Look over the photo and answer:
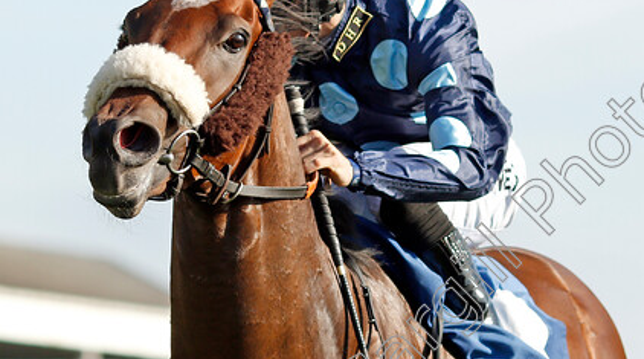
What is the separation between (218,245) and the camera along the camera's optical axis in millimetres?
7299

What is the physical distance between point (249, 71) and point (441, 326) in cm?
173

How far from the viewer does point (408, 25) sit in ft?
30.8

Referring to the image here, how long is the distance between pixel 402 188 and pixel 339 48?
1325 millimetres

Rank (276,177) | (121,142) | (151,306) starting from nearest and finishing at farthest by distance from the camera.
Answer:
(121,142) < (276,177) < (151,306)

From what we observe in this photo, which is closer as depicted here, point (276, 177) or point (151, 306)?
point (276, 177)

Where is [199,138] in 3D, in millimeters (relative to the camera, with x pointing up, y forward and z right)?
(88, 6854, -264)

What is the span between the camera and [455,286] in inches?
374

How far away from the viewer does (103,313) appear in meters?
66.5

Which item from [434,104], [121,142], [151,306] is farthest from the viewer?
[151,306]

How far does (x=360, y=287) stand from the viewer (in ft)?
27.2

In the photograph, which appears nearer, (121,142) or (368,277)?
(121,142)

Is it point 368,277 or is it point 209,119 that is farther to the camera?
point 368,277

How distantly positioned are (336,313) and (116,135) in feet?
5.73

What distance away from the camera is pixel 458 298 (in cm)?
948

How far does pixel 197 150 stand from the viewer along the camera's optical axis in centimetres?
686

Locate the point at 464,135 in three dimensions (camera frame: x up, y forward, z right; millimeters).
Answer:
(121, 8702, 389)

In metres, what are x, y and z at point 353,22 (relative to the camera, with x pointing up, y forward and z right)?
(0.46, 9.32, 0.09)

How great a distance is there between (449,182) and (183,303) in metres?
1.13

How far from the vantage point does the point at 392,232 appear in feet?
30.8

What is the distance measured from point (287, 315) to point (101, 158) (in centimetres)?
141

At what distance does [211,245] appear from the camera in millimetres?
7287

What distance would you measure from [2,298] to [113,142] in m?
55.5
